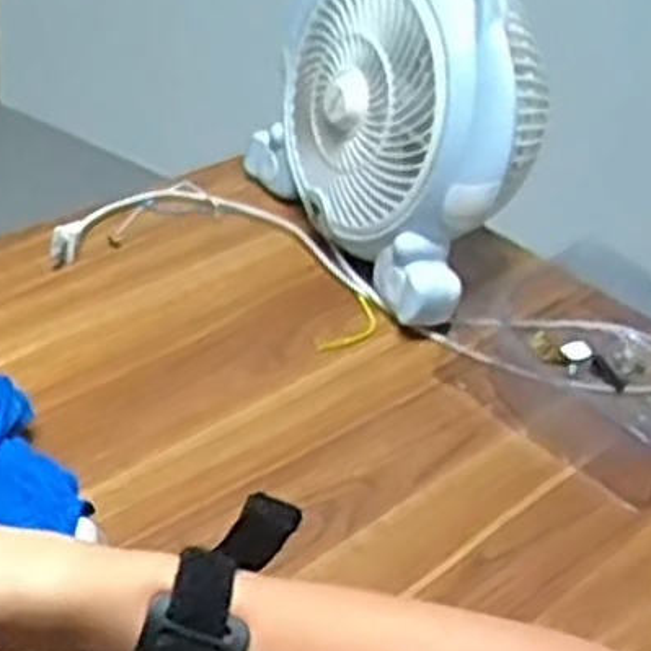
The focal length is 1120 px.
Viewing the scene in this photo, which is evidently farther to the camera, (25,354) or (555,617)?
(25,354)

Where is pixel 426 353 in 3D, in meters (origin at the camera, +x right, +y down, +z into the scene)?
(0.070, 0.020, 0.794)

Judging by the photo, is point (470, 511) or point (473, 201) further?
point (473, 201)

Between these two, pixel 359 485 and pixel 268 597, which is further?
pixel 359 485

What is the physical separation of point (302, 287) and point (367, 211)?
7.4 cm

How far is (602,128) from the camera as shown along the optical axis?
1.078 metres

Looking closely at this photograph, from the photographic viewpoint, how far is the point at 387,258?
816 millimetres

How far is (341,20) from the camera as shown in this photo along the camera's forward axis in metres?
0.850

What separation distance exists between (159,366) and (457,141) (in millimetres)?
249

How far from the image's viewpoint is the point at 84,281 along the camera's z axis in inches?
31.71

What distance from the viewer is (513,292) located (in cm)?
85.7

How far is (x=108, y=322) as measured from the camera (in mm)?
770

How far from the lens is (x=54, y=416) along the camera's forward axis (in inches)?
27.21

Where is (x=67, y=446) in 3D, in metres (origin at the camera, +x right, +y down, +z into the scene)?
(-0.159, 0.075, 0.677)

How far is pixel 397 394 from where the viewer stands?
761 millimetres

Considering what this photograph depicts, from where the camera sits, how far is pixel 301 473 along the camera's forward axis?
682mm

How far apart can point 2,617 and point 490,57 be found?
518 mm

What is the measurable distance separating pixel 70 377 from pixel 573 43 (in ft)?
2.092

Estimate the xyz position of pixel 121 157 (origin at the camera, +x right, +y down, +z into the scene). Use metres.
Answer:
(-0.477, -0.394, 2.595)

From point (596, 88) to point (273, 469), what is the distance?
0.568m

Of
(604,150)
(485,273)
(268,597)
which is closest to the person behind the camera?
(268,597)

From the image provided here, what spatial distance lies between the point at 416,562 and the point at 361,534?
3.5 cm

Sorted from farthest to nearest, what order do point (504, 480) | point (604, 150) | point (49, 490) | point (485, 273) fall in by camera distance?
point (604, 150) > point (485, 273) > point (504, 480) > point (49, 490)
